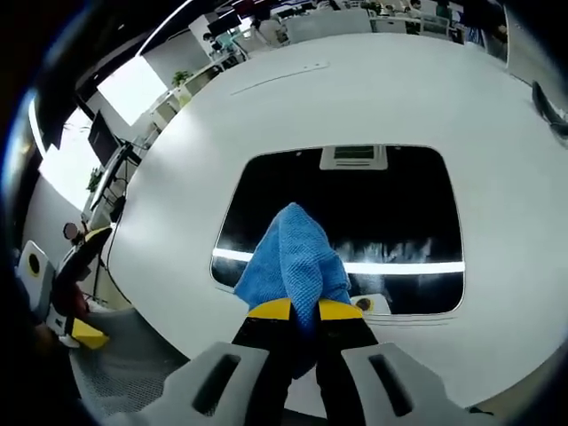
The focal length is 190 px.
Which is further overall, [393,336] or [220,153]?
[220,153]

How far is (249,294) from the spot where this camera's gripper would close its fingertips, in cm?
4.6

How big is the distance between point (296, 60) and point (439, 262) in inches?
25.77

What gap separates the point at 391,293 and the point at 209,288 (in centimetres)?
17.4

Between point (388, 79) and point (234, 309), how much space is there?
0.431 metres

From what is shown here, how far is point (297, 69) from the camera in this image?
0.395m

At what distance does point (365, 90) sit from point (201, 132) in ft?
1.220

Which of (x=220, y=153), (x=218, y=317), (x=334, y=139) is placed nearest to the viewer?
(x=218, y=317)

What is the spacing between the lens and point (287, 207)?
0.146 metres

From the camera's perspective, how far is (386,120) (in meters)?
0.199

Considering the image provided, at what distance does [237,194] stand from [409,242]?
18.8 centimetres

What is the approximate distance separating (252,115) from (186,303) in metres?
0.334

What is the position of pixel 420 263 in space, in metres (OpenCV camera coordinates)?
(0.095, 0.035, 0.115)

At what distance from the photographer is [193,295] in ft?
0.582

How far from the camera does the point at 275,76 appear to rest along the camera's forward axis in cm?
41.3

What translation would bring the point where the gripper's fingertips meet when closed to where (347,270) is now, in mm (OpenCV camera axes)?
(29, -14, 7)

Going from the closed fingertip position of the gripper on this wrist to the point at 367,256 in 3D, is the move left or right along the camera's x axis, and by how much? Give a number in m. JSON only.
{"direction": "right", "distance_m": 0.046}

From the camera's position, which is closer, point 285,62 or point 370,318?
point 370,318

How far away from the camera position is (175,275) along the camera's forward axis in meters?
0.200

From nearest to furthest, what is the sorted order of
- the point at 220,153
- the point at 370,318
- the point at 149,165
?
the point at 370,318 < the point at 220,153 < the point at 149,165

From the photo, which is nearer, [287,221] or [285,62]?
[287,221]

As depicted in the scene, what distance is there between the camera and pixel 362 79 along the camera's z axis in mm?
271

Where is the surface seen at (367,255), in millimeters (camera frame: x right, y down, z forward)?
(57, 30, 134)

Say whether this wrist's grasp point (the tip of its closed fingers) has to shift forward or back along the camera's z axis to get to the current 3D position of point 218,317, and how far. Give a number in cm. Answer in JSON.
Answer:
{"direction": "forward", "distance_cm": 2.9}

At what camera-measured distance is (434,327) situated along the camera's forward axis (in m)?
0.093

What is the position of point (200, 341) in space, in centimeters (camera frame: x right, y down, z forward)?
(-10.0, 13.4, 14.8)

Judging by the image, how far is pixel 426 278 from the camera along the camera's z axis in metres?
0.108
